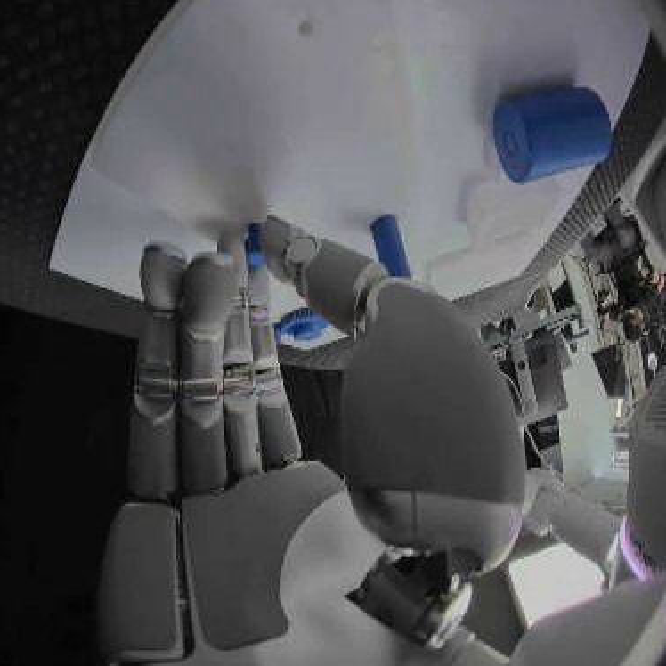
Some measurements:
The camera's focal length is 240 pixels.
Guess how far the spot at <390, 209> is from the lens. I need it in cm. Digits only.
14.0
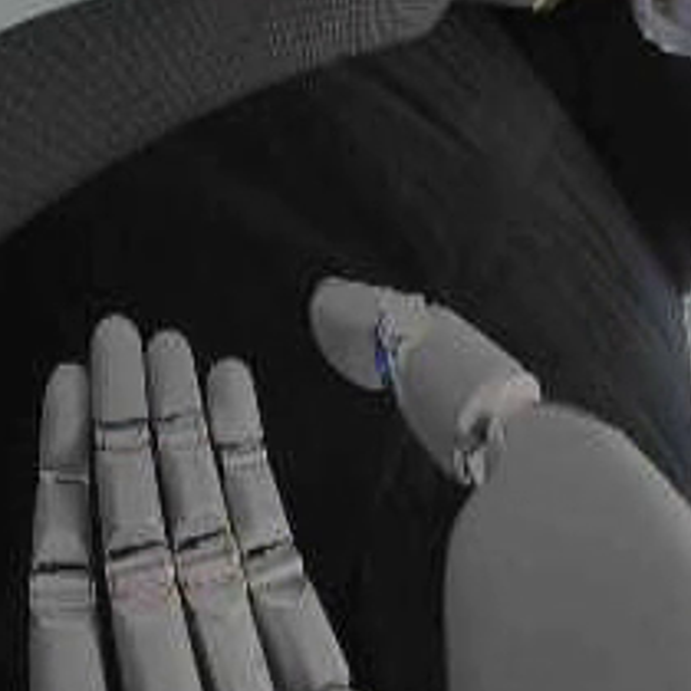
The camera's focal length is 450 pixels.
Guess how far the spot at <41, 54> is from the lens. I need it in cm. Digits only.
17.3
